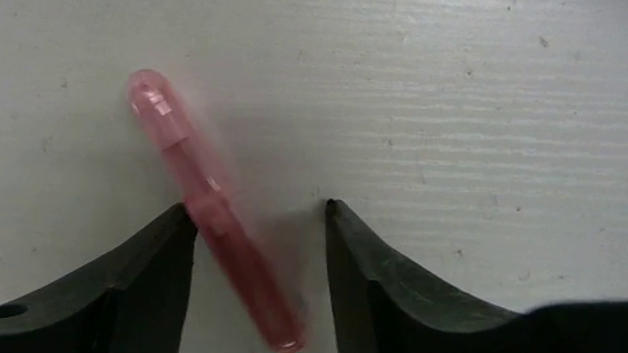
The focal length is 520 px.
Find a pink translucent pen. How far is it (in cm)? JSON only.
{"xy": [194, 165], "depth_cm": 15.1}
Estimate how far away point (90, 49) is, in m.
0.148
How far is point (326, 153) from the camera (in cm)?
14.9
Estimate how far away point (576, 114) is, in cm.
14.2
